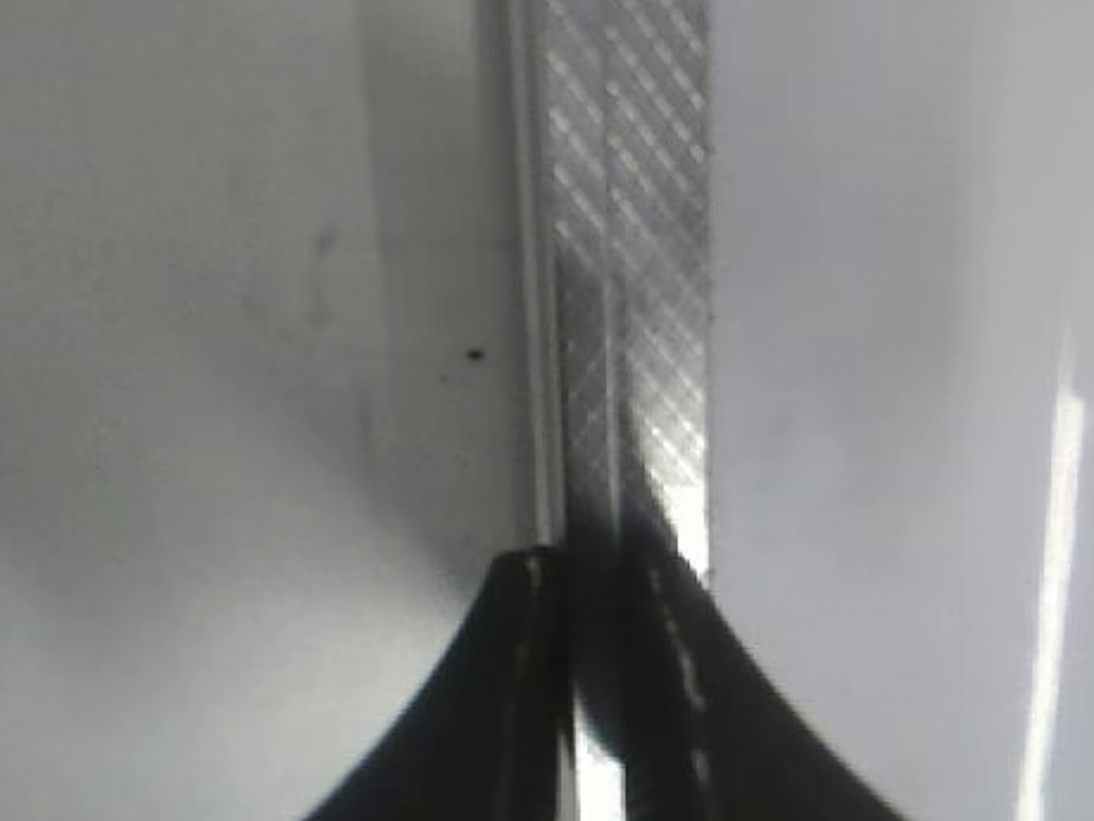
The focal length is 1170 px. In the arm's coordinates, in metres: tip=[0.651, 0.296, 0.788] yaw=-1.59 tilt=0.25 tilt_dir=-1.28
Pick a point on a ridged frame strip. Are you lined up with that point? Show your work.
Ridged frame strip: pixel (621, 160)
Going straight down, the gripper lands at: (563, 652)
Offset right in the picture ≈ 0.002 m
Offset up in the picture ≈ 0.054 m
Picture right, in the arm's axes = (cos(yaw), sin(yaw)) = (cos(-1.59), sin(-1.59)) = (-0.019, -1.000)
Picture up, in the arm's axes = (-sin(yaw), cos(yaw)) = (1.000, -0.019)
Move = offset right · picture right + offset up · picture up = 0.002 · (-0.019, -1.000) + 0.054 · (1.000, -0.019) = (0.054, -0.003) m
Target = tip + move = (0.651, 0.296) + (0.054, -0.003) = (0.705, 0.293) m
Length of the move = √(0.054² + (-0.003)²) = 0.054 m
Lined up (within 0.02 m)? 0.054 ≥ 0.02, so no
